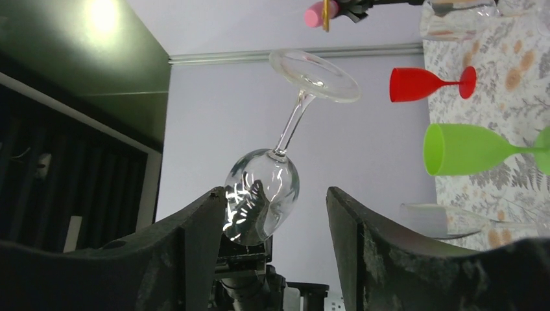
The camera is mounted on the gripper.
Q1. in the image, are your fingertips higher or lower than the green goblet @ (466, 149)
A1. Lower.

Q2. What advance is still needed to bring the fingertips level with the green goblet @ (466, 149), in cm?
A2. Approximately 17.7 centimeters.

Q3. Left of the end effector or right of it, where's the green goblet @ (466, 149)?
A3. Right.

